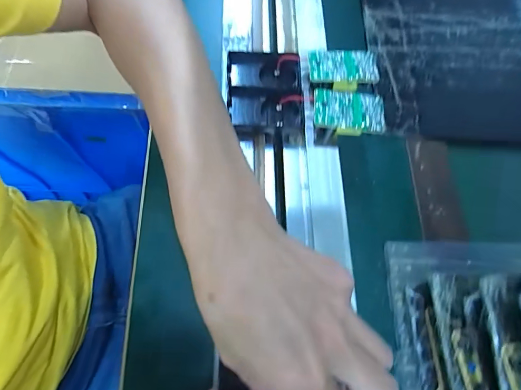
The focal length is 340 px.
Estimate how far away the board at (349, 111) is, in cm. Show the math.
Opposite edges: (313, 107), (384, 114)
Physical span ≈ 6.4 cm
Span in the image = √((384 − 313)² + (114 − 107)²) = 71 px
Depth = focal length × physical span / span in the image = 340 × 6.4 / 71 = 30.6 cm
